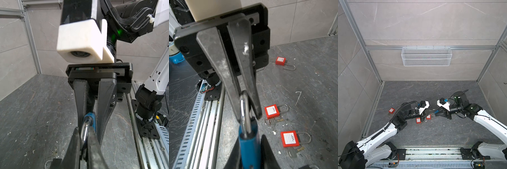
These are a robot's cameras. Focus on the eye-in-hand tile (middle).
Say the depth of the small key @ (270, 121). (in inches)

13.4

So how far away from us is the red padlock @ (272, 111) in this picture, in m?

0.344

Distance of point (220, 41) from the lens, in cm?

8.1

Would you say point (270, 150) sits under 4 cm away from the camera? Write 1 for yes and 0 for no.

0

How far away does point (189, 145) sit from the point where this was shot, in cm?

32.7

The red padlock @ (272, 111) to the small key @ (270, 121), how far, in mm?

34

